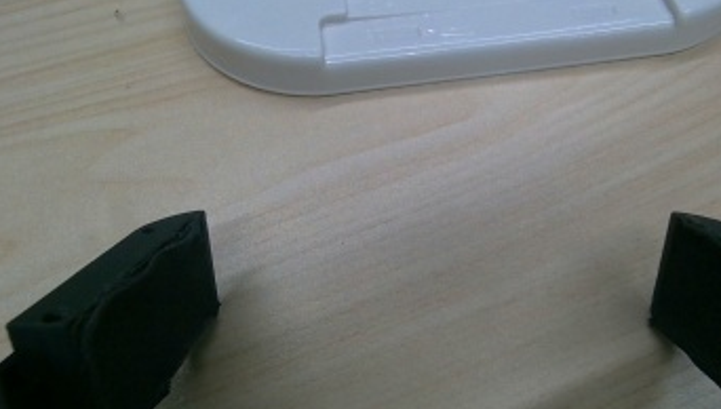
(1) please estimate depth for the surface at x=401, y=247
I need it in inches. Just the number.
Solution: 4.0
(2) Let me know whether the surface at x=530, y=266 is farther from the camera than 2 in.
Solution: Yes.
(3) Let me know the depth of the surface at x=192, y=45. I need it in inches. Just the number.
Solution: 5.3
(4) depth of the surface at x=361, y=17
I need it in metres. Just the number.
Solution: 0.120
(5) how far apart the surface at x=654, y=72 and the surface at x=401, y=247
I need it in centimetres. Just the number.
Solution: 8.7
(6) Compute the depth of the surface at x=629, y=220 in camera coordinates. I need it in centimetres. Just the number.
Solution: 10.2
